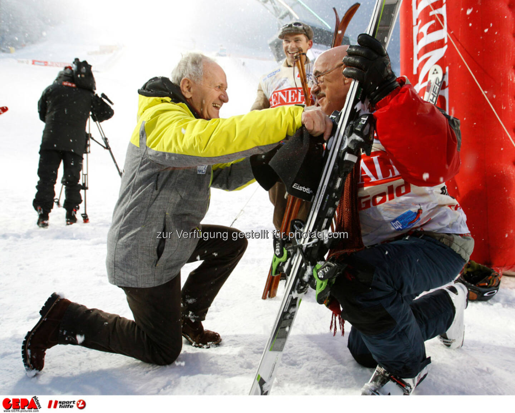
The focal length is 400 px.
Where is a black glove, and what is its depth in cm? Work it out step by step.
Location: (370, 68)
Opposite edges: (357, 36), (384, 97)
Apparent size = √((384 - 357)² + (97 - 36)²) = 67 px
Actual size ≈ 19.7 cm
Distance from the camera = focal length × actual size / apparent size = 400 × 19.7 / 67 = 117.6 cm
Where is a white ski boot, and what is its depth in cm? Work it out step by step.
Location: (391, 383)
Opposite edges: (362, 387), (427, 375)
Apparent size = √((427 - 362)² + (387 - 375)²) = 66 px
Actual size ≈ 21.3 cm
Distance from the camera = focal length × actual size / apparent size = 400 × 21.3 / 66 = 129.1 cm
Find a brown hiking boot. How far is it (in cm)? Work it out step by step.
Location: (43, 333)
Opposite edges: (27, 374), (59, 296)
Apparent size = √((59 - 27)² + (374 - 296)²) = 84 px
Actual size ≈ 29.6 cm
Distance from the camera = focal length × actual size / apparent size = 400 × 29.6 / 84 = 141.0 cm
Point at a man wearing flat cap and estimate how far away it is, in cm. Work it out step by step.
Location: (285, 94)
Opposite edges: (276, 229), (292, 21)
Apparent size = √((292 - 276)² + (229 - 21)²) = 209 px
Actual size ≈ 129.4 cm
Distance from the camera = focal length × actual size / apparent size = 400 × 129.4 / 209 = 247.7 cm
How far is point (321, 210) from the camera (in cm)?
124.7
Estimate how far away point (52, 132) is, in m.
3.359
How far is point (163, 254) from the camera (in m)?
1.419
